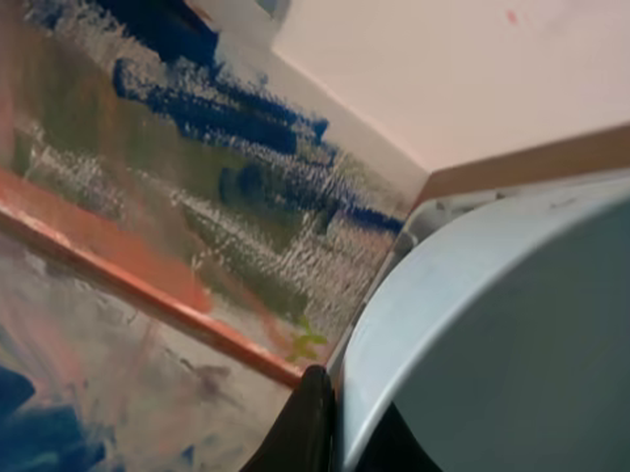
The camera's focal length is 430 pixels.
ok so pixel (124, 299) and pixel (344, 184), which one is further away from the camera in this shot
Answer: Depth comparison of pixel (124, 299) and pixel (344, 184): the farther is pixel (344, 184).
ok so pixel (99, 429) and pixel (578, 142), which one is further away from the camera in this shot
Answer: Depth comparison of pixel (99, 429) and pixel (578, 142): the farther is pixel (99, 429).
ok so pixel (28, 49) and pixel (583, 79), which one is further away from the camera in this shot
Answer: Depth comparison of pixel (28, 49) and pixel (583, 79): the farther is pixel (28, 49).
